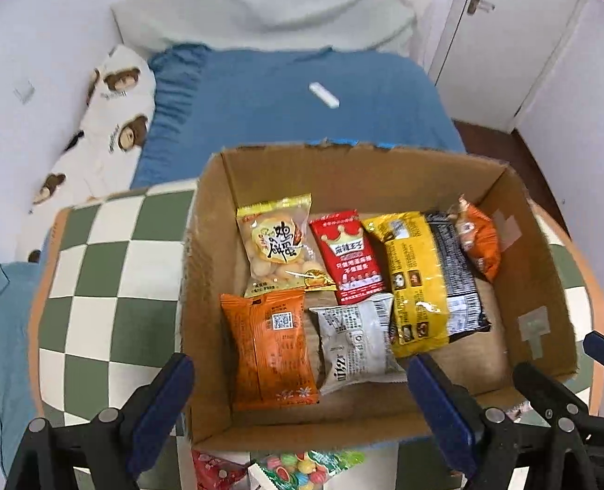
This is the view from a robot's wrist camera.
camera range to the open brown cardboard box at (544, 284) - 9.3 in
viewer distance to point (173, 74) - 40.1 in
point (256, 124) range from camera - 36.6 in
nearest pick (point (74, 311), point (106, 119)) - Point (74, 311)
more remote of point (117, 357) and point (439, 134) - Point (439, 134)
